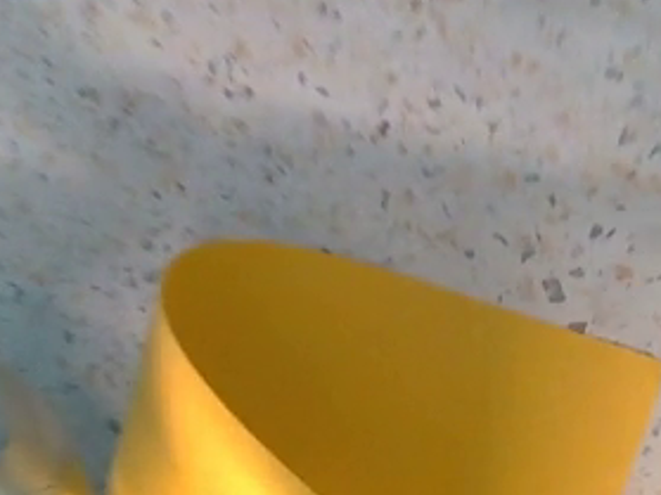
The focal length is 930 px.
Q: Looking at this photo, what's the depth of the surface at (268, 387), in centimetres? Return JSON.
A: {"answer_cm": 18.3}
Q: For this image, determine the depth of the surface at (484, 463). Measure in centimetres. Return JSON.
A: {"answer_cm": 17.7}
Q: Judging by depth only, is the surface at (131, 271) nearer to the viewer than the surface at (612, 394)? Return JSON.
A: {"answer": false}
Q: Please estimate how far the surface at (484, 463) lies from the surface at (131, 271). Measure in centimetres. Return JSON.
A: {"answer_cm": 8.5}
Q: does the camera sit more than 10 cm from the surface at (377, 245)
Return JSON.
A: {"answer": true}
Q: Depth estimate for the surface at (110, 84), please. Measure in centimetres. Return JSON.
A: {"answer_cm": 21.0}
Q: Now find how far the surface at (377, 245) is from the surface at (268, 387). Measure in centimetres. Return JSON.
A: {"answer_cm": 3.5}
